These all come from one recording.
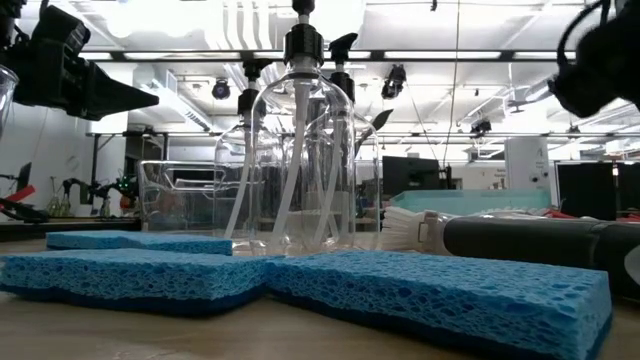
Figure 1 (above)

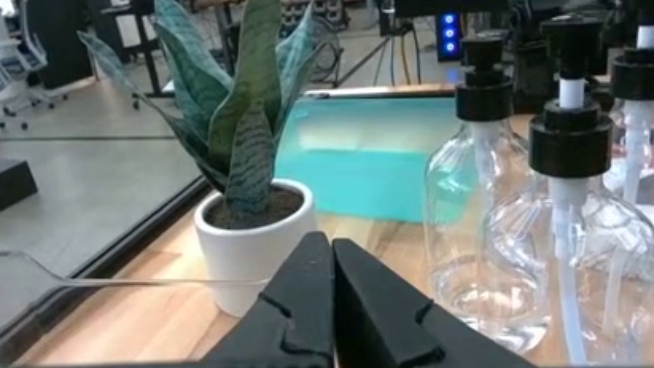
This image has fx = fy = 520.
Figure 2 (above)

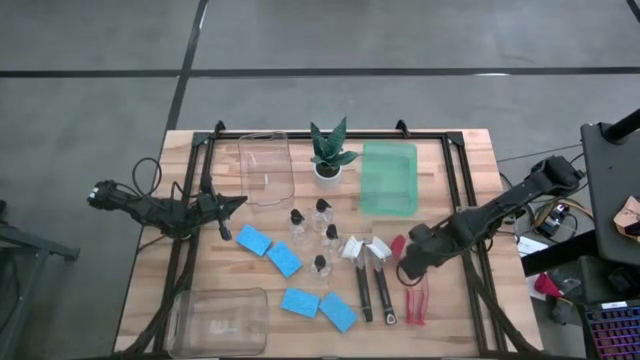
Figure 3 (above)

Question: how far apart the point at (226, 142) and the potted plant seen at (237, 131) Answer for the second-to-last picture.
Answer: approximately 0.8 in

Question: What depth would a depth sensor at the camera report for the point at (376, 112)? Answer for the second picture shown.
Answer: approximately 20.7 in

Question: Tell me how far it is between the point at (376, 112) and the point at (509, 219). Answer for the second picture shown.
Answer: approximately 11.3 in

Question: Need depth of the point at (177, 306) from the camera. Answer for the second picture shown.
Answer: approximately 17.9 in

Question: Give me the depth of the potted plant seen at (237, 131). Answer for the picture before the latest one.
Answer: approximately 14.3 in

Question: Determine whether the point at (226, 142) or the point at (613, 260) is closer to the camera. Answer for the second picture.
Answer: the point at (613, 260)

